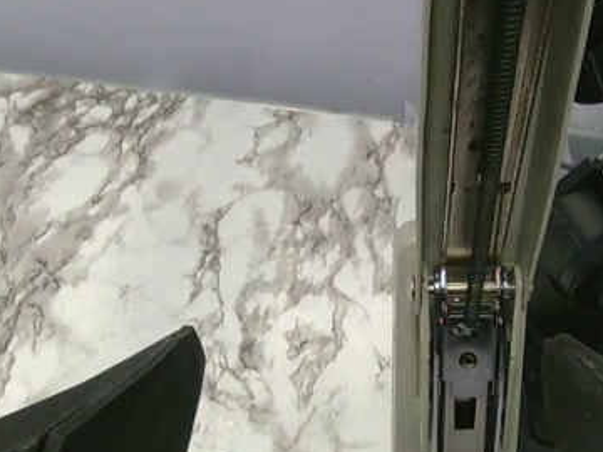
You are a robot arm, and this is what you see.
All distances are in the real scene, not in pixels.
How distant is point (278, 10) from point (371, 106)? Best guess: 0.139 metres.
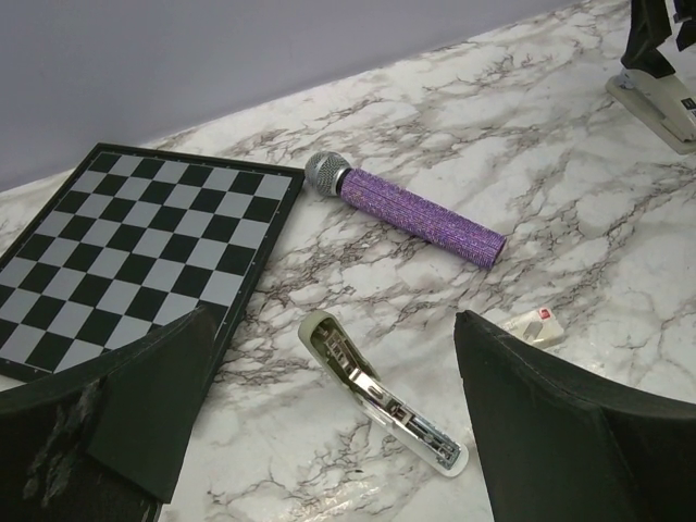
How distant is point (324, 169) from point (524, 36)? Best guess: 0.429 metres.
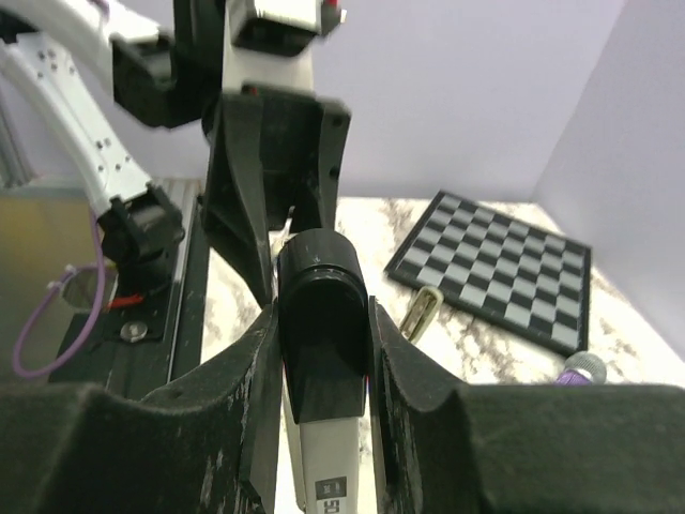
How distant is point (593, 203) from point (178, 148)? Best guess: 0.803 metres.
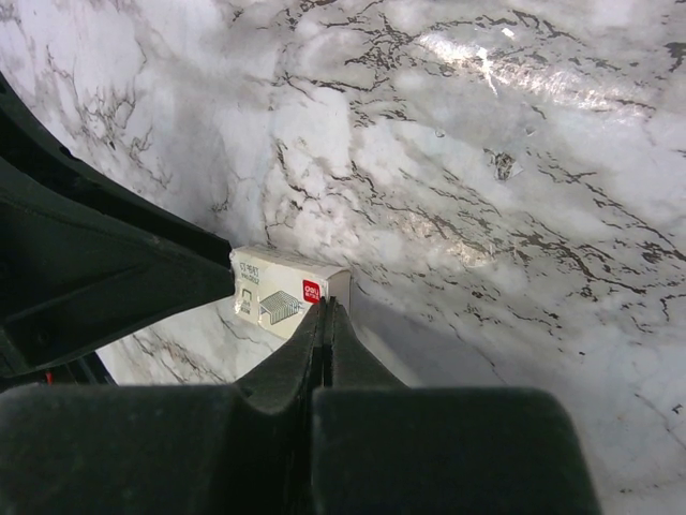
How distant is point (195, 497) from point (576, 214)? Best guess: 0.107 metres.
